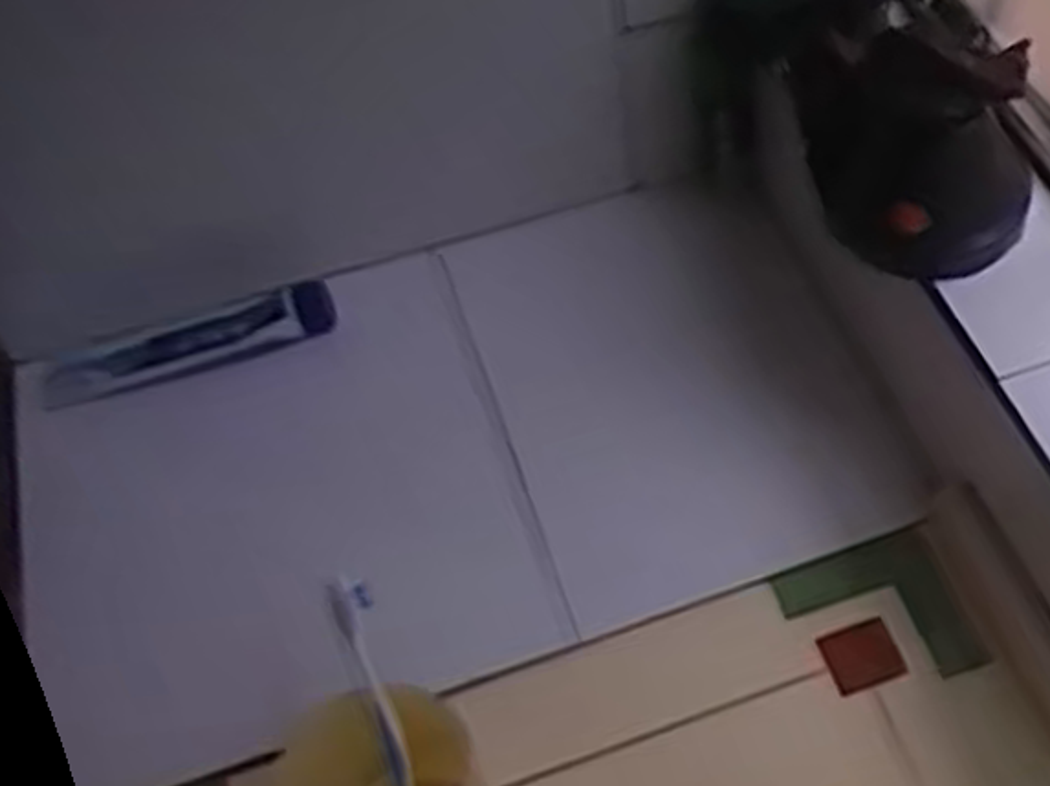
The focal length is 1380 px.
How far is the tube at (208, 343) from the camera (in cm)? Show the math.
Opposite edges: (42, 386), (333, 302)
Real size ≈ 18.8 cm
Apparent size = √((333 - 42)² + (386 - 302)²) = 303 px
Distance from the camera = focal length × real size / apparent size = 1380 × 18.8 / 303 = 85.6 cm
